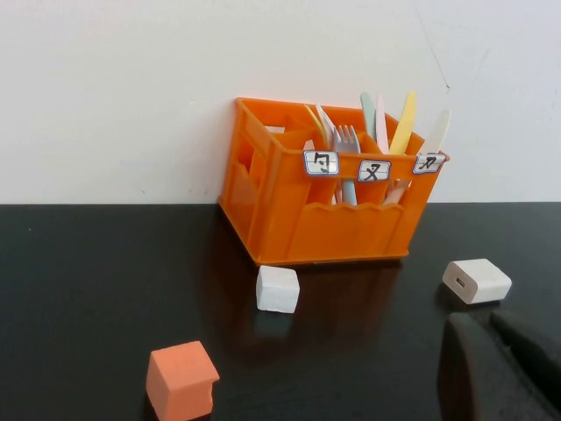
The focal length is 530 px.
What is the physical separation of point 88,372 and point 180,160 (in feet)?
0.93

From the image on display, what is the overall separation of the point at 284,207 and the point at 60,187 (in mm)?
247

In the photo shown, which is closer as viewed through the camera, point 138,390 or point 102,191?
point 138,390

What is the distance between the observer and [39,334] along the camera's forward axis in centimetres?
41.6

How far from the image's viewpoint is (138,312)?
18.15 inches

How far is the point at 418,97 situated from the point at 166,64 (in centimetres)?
32.6

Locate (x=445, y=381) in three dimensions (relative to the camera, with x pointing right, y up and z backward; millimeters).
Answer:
(35, -34, -111)

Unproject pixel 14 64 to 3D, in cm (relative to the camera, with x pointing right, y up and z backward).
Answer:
(-24.4, 14.2, -49.5)

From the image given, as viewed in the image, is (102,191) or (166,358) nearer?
(166,358)

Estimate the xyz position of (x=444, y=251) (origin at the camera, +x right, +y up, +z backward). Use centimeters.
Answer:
(21.5, -4.3, -68.1)

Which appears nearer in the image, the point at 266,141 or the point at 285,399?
the point at 285,399

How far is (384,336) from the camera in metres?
0.51

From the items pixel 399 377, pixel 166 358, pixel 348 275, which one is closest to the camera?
pixel 166 358

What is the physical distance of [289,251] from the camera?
1.806 ft

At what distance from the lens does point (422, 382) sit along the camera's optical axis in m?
0.46

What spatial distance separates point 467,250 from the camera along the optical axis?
69.7 cm

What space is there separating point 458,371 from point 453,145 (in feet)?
2.28

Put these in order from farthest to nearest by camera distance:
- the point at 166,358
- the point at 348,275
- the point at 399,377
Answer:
1. the point at 348,275
2. the point at 399,377
3. the point at 166,358

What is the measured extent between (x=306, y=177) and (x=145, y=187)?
21.1cm

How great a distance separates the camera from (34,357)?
1.297 ft

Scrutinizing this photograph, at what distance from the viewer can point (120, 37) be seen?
51.5cm

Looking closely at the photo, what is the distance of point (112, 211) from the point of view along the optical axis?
60.0 centimetres

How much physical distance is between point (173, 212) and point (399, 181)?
10.40 inches
